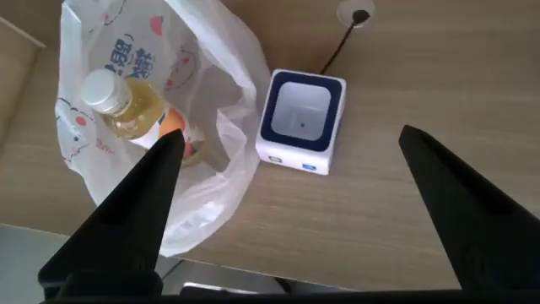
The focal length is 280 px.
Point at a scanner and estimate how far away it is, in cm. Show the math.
Pixel: (301, 122)
Edges: (289, 166), (311, 73)
Size in the image = √((311 − 289)² + (166 − 73)²) = 96 px
Physical size ≈ 11.7 cm
Depth = focal length × physical size ÷ size in the image = 280 × 11.7 ÷ 96 = 34.1 cm
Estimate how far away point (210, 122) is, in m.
0.408
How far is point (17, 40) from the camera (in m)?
0.493
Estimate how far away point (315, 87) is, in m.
0.326
